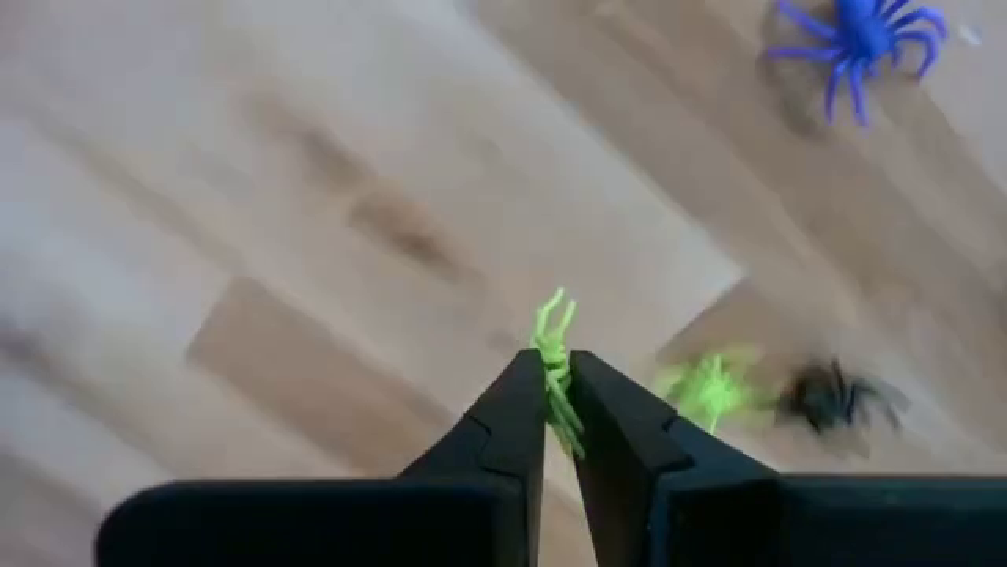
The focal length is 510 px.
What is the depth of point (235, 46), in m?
0.120
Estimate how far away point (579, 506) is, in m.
0.169
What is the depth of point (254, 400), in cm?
16.5
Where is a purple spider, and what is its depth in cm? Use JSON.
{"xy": [866, 38], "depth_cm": 10.5}
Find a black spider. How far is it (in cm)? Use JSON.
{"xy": [826, 396], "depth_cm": 14.1}
